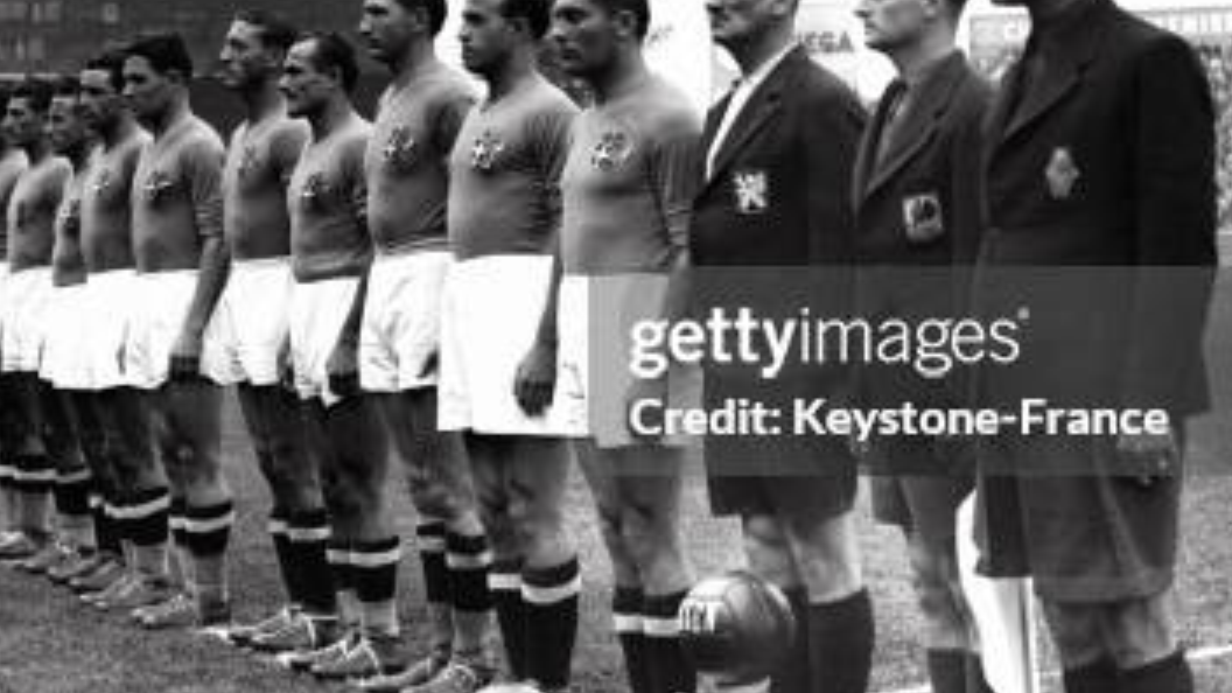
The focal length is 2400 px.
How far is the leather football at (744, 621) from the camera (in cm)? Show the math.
Edges: (678, 628), (795, 628)
Actual size ≈ 29.0 cm
Size in pixels = 795 - 678 = 117 px
Depth = focal length × actual size / size in pixels = 2400 × 29.0 / 117 = 594.9 cm
